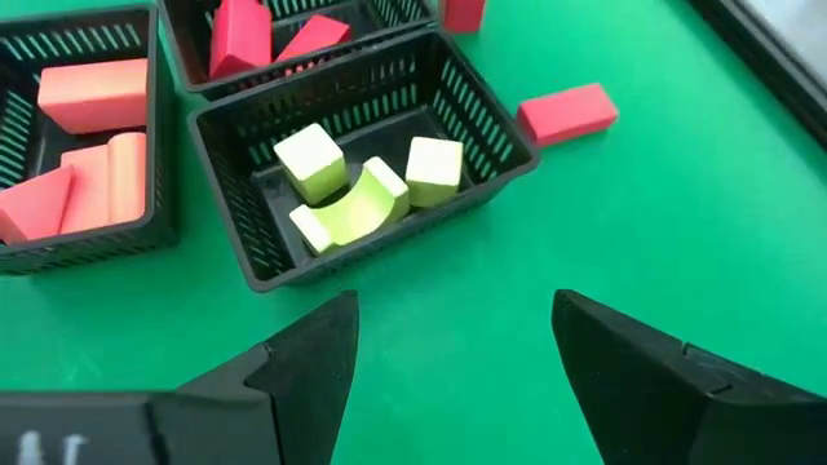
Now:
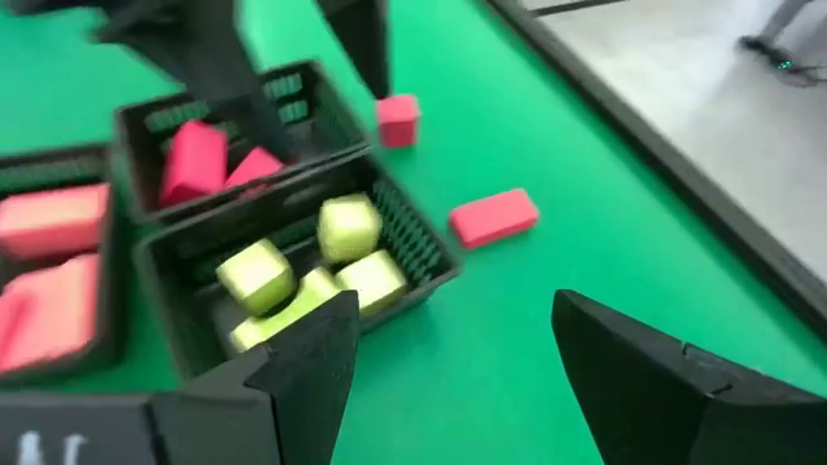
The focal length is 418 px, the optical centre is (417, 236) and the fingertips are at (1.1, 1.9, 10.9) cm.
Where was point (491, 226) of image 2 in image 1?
[564, 124]
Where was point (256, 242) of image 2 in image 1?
[311, 124]
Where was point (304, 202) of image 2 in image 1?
[362, 83]
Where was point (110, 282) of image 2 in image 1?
[160, 160]
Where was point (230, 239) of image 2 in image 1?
[285, 119]
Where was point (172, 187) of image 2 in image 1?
[220, 59]
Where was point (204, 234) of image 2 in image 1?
[257, 112]
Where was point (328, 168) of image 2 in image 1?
[388, 46]
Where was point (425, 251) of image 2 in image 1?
[494, 145]
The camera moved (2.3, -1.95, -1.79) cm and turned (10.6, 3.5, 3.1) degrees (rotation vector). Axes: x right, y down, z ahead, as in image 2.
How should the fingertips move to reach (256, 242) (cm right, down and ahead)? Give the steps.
Same point in image 1: (311, 124)
Lens distortion: small
With the camera's turn undone = (311, 124) rotated by (-10.6, -3.5, -3.1) degrees = (283, 209)
Parallax in y = 209 - 242 = -33 px
Pixels from centre = 209 - 236 = -27 px
Depth = (focal length * move down - pixels from centre * move ahead) / parallax = (418 * (-1.95) - (-27) * (-1.79)) / (-33) = (-815.1 - 48.33) / (-33) = -863.43 / (-33) = 26.2 cm
Right of the camera = (x - centre x) * depth / focal length = (256 - 417) * 26.2 / 418 = -10.1 cm
Down from the camera = (y - centre y) * depth / focal length = (242 - 236) * 26.2 / 418 = 0.4 cm
From the fingertips = (right, down, depth) - fingertips = (-10.1, 0.4, 26.2) - (1.1, 1.9, 10.9) = (-11.2, -1.5, 15.3) cm
Would the fingertips close on that exact spot? no
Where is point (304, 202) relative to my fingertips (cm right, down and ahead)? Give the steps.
Same point in image 1: (362, 83)
Lens distortion: small
With the camera's turn undone = (362, 83) rotated by (-10.6, -3.5, -3.1) degrees = (333, 169)
Parallax in y = 169 - 202 = -33 px
Pixels from centre = 169 - 236 = -67 px
Depth = (focal length * move down - pixels from centre * move ahead) / parallax = (418 * (-1.95) - (-67) * (-1.79)) / (-33) = (-815.1 - 119.93) / (-33) = -935.03 / (-33) = 28.3 cm
Right of the camera = (x - centre x) * depth / focal length = (304 - 417) * 28.3 / 418 = -7.7 cm
Down from the camera = (y - centre y) * depth / focal length = (202 - 236) * 28.3 / 418 = -2.3 cm
From the fingertips = (right, down, depth) - fingertips = (-7.7, -2.3, 28.3) - (1.1, 1.9, 10.9) = (-8.8, -4.2, 17.4) cm
Would the fingertips close on that exact spot? no
